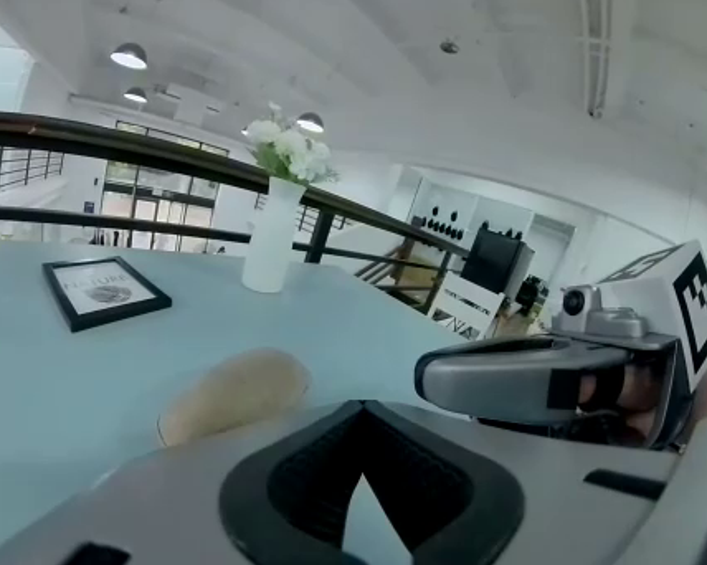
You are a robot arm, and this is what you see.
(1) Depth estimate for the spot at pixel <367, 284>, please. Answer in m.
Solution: 0.882 m
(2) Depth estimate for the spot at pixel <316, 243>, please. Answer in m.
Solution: 1.008 m
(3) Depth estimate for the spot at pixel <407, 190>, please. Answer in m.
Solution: 4.850 m
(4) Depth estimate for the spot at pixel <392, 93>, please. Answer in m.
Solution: 3.775 m
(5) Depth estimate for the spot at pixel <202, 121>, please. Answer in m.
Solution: 4.479 m
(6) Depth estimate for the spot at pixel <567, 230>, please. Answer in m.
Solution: 3.581 m
